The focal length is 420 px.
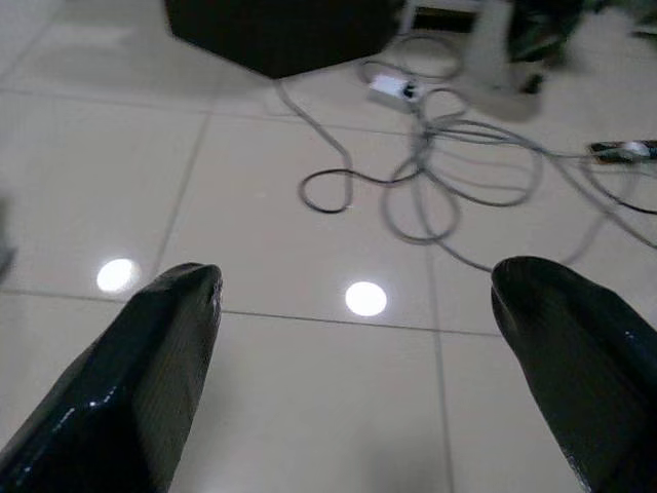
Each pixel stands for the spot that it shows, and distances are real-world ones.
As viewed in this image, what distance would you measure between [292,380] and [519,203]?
0.680 metres

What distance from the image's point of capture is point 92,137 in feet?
3.325

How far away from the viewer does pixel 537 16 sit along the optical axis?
40.23 inches

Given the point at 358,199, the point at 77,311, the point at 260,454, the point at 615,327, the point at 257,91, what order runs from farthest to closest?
1. the point at 257,91
2. the point at 358,199
3. the point at 77,311
4. the point at 260,454
5. the point at 615,327

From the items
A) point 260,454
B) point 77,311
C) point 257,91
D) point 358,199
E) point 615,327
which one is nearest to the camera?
point 615,327

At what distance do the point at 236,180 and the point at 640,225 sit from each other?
961mm

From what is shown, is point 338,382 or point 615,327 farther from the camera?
point 338,382

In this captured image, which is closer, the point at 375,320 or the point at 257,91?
the point at 375,320

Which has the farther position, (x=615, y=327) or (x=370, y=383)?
(x=370, y=383)

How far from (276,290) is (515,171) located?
27.14 inches

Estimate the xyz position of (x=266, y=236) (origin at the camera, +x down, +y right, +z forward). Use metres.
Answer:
(-0.012, -0.126, 0.890)

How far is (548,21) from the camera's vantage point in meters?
1.022

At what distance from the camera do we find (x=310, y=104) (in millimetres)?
1151

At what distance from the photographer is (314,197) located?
961mm

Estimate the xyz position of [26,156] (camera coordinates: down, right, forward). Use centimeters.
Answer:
(-19.7, -68.7, 96.7)

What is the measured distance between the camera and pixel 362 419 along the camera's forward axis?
2.297 feet

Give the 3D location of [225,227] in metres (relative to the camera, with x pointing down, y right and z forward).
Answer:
(-0.032, -0.215, 0.897)

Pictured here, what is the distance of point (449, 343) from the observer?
79.2cm

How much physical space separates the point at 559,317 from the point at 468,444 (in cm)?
72.3

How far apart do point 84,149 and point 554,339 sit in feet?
3.686

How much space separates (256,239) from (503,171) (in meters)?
0.650

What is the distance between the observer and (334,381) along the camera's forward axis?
2.397ft

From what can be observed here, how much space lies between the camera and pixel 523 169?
1.075 m
